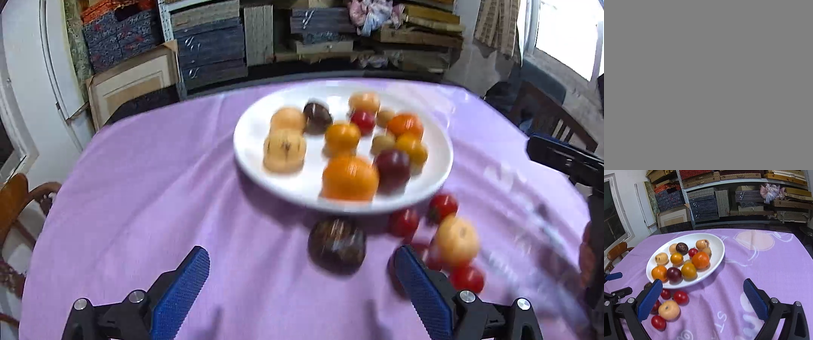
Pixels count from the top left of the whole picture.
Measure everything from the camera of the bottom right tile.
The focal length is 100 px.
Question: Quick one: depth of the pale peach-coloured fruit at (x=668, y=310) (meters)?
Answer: I'd say 0.158 meters.

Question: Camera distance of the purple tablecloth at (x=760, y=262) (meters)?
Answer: About 0.244 meters.

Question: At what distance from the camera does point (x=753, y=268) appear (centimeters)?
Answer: It's about 23.4 centimeters away.

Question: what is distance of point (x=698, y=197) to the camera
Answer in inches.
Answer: The depth is 48.1 inches.

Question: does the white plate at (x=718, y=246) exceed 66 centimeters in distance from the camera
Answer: no

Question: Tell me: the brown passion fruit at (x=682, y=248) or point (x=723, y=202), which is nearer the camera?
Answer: That would be the brown passion fruit at (x=682, y=248).

